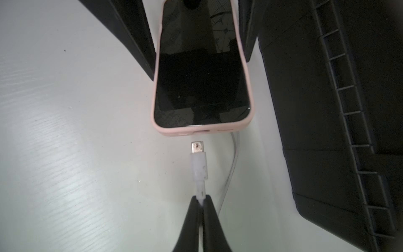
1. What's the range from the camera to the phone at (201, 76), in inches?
Somewhere near 3.8 in.
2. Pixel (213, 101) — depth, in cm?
About 9.1 cm.
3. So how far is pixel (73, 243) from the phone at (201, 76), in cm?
I'd say 19.5 cm.
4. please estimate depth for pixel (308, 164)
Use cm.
Roughly 20.9 cm.
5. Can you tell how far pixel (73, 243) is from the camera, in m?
Pixel (73, 243) sits about 0.141 m away.
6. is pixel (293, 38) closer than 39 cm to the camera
yes
